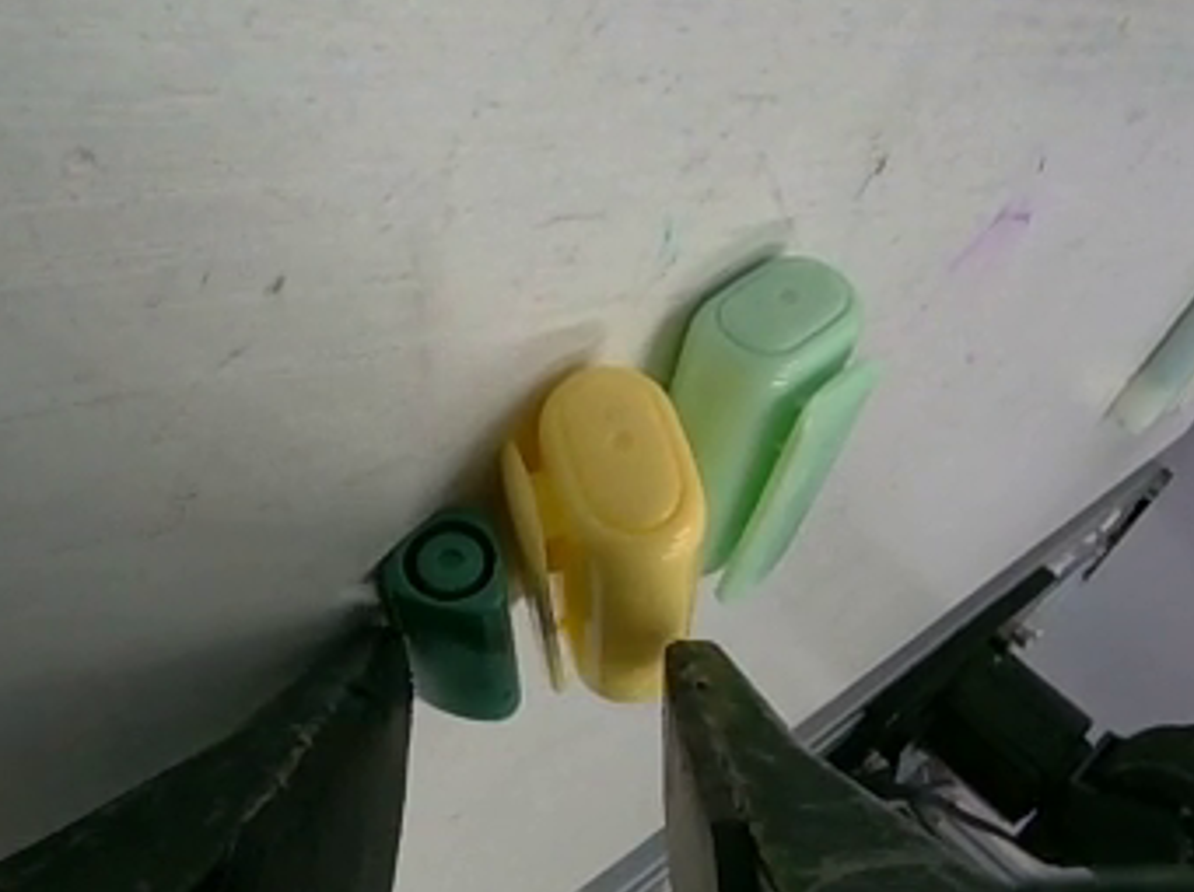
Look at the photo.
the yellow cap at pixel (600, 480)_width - 1.9 cm
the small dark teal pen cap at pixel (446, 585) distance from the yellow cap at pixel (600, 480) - 2.0 cm
